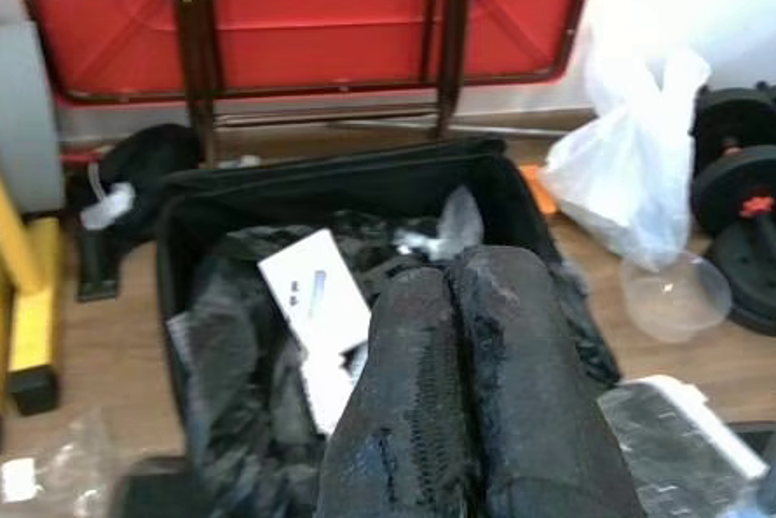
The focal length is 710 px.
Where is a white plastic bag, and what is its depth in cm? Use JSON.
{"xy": [619, 173], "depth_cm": 120.8}
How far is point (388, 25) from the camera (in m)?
1.132
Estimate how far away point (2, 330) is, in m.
1.009
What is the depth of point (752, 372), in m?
1.080
